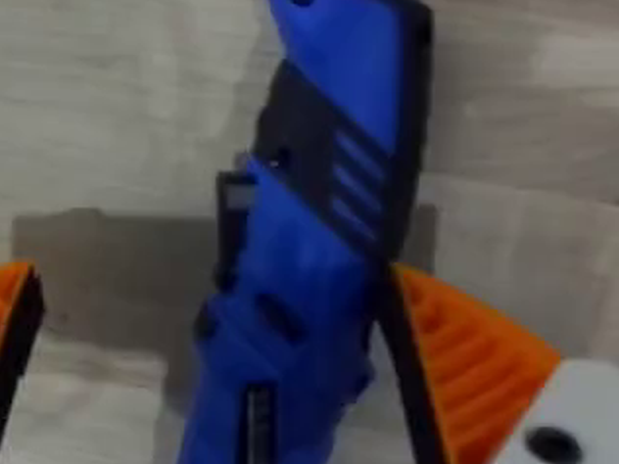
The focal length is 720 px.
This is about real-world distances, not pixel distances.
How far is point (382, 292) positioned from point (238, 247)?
1.65 inches

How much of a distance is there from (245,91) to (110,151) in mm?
47

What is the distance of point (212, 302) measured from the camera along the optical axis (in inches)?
8.15

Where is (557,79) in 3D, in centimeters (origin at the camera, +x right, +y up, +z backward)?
(7.2, 4.5, -23.0)

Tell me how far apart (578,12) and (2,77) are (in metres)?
0.17

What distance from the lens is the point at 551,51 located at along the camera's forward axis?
22.8 cm

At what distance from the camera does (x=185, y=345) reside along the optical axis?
0.24 meters

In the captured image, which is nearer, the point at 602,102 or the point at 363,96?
the point at 363,96

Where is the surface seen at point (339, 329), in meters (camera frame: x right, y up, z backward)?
(0.008, -0.027, -0.203)

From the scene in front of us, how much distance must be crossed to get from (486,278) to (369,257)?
0.193ft

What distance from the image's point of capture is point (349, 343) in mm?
206

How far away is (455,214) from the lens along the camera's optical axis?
0.24 metres

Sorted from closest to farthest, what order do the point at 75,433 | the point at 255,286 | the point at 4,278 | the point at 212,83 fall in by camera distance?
the point at 4,278
the point at 255,286
the point at 212,83
the point at 75,433

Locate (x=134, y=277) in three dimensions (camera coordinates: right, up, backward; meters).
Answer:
(-0.059, -0.015, -0.235)

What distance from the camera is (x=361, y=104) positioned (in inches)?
7.51

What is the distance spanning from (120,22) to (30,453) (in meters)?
0.15

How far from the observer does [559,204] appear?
0.781ft

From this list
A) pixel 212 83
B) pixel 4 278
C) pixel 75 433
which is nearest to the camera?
pixel 4 278

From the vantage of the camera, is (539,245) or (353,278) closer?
(353,278)

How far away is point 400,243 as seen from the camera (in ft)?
0.68

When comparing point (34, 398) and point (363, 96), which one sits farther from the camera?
point (34, 398)

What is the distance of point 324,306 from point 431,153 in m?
0.06

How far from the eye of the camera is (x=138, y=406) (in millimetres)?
245
